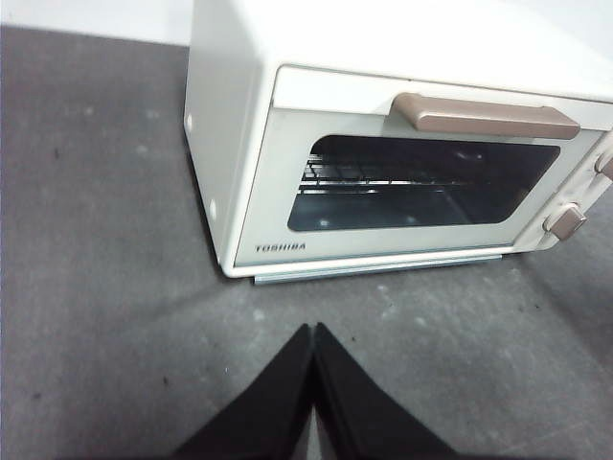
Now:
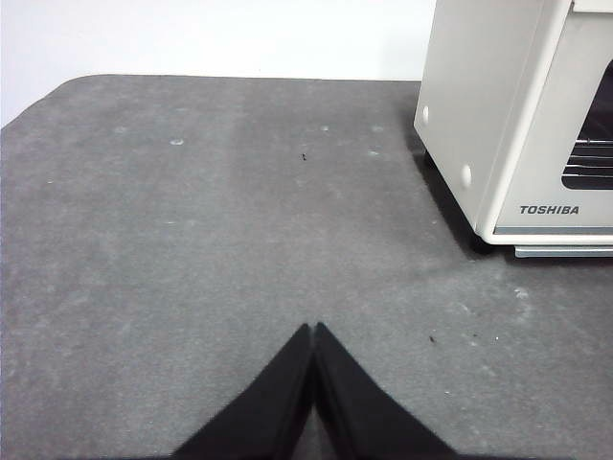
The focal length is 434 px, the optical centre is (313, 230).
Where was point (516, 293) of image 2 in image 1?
[254, 317]
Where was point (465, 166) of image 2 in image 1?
[213, 202]
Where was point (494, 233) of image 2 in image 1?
[234, 267]
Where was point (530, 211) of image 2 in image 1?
[264, 249]
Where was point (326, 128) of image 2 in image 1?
[90, 111]
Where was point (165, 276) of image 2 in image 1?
out of view
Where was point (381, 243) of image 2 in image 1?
[132, 271]
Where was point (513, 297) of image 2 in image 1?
[251, 321]
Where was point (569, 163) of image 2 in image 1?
[294, 209]
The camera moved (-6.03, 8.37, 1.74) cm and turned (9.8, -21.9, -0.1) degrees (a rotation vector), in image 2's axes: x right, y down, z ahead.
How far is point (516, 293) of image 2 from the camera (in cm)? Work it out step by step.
In image 1: (254, 317)
Lens distortion: small
Corrected for the turn = (254, 317) rotated by (-9.8, 21.9, 0.1) degrees = (424, 402)
Disparity in y = 402 - 293 = 109 px
Pixels from centre = 402 - 230 = 172 px
Depth = (focal length · move down - pixels from centre · move ahead) / disparity = (434 · 8.37 - 172 · 1.74) / 109 = (3632.58 - 299.28) / 109 = 3333.3 / 109 = 30.6 cm
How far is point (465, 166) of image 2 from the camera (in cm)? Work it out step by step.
In image 1: (213, 202)
Lens distortion: small
Corrected for the turn = (213, 202) rotated by (-9.8, 21.9, 0.1) degrees = (381, 277)
Disparity in y = 277 - 166 = 111 px
Pixels from centre = 277 - 230 = 47 px
Depth = (focal length · move down - pixels from centre · move ahead) / disparity = (434 · 8.37 - 47 · 1.74) / 111 = (3632.58 - 81.78) / 111 = 3550.8 / 111 = 32.0 cm
